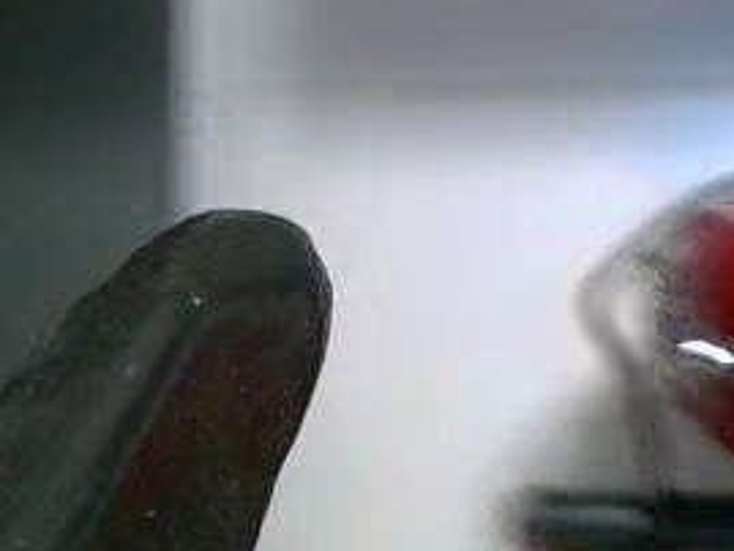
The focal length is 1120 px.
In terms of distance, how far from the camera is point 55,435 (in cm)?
6.9

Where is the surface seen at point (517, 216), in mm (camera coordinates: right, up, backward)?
(79, 30, -581)

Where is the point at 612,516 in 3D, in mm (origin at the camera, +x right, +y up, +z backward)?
(101, -99, -454)

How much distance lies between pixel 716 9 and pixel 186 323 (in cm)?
53.3

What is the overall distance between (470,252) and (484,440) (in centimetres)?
10.0

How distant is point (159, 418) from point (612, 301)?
523 mm

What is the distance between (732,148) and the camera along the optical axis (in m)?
0.56

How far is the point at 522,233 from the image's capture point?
581mm

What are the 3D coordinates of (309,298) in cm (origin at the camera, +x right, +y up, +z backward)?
(-0.4, -0.2, -9.5)

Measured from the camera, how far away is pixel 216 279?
8.3cm

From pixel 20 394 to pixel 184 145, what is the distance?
1.777 feet

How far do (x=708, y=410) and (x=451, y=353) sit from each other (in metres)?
0.21

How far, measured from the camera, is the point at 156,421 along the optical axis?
0.07 m

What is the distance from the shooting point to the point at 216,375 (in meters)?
0.08

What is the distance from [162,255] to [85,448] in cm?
2.1

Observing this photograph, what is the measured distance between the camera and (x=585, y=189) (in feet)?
1.88

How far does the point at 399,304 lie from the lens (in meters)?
0.60

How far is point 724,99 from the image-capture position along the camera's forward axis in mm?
555
